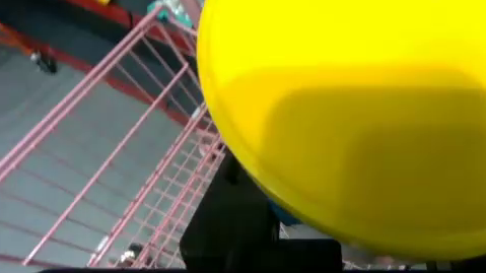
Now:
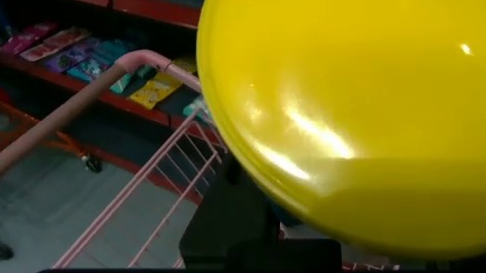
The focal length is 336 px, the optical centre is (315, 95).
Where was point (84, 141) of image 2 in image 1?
[29, 36]
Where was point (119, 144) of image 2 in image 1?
[74, 44]
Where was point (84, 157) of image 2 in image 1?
[34, 56]
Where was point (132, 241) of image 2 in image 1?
[97, 151]
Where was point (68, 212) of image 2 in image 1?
[20, 116]
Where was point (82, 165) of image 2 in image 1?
[32, 65]
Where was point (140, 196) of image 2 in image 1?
[104, 104]
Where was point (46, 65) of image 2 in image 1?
out of view
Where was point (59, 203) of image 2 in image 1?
[8, 106]
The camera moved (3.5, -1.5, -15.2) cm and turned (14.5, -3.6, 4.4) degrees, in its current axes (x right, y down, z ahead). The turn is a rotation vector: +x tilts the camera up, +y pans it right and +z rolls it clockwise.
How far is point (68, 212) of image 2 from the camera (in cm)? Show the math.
Match in image 1: (20, 116)
Lens distortion: small
With the camera's turn undone = (20, 116) rotated by (-14.5, 3.6, -4.4) degrees = (46, 224)
Disparity in x = 46 - 68 = -22 px
Pixels from centre = 46 - 315 = -269 px
Depth = (focal length * move right - pixels from centre * move ahead) / disparity = (336 * 3.5 - (-269) * (-15.2)) / (-22) = (1176 - 4088.8) / (-22) = -2912.8 / (-22) = 132.4 cm
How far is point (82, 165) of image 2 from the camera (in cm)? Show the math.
Match in image 1: (32, 65)
Lens distortion: small
With the camera's turn undone = (32, 65) rotated by (-14.5, 3.6, -4.4) degrees = (64, 170)
Disparity in x = 64 - 82 = -18 px
Pixels from centre = 64 - 315 = -251 px
Depth = (focal length * move right - pixels from centre * move ahead) / disparity = (336 * 3.5 - (-251) * (-15.2)) / (-18) = (1176 - 3815.2) / (-18) = -2639.2 / (-18) = 146.6 cm
